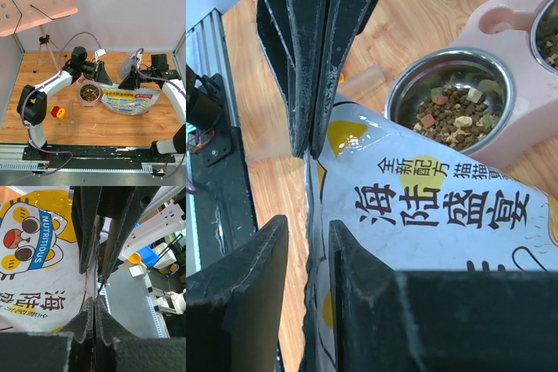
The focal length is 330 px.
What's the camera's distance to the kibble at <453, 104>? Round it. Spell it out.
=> forty centimetres
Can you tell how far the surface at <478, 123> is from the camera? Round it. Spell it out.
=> thirty-seven centimetres
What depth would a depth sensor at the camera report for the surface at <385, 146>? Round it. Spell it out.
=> nineteen centimetres
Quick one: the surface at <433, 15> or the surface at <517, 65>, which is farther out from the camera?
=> the surface at <433, 15>
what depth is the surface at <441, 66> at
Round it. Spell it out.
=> forty centimetres
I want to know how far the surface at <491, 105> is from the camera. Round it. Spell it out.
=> thirty-nine centimetres
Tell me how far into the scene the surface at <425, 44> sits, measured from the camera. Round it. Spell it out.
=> forty-seven centimetres
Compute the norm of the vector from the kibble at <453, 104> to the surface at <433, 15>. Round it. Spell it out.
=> sixteen centimetres
